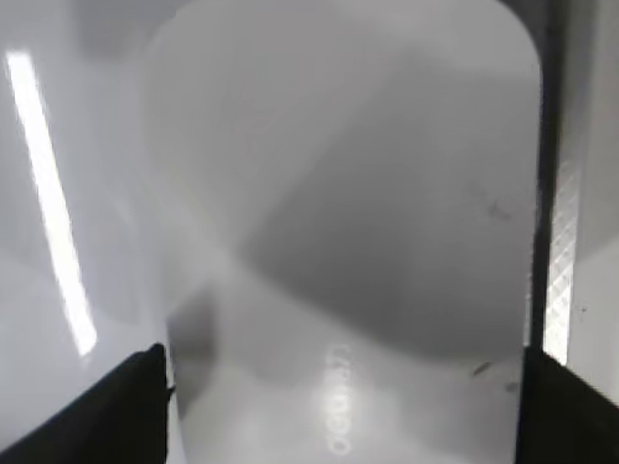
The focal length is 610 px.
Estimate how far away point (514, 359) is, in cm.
9.9
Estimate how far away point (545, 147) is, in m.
0.120
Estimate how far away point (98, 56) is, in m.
0.122
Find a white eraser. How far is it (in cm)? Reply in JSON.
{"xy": [347, 271], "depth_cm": 9.7}
